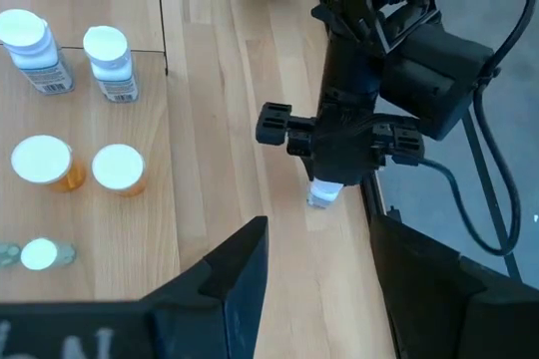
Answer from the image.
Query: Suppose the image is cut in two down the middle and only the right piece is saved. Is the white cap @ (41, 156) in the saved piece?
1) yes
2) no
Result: 2)
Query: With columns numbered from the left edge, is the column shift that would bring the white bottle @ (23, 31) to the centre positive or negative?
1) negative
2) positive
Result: 2)
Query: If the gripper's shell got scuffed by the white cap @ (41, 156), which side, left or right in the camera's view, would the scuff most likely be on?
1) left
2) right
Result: 1)
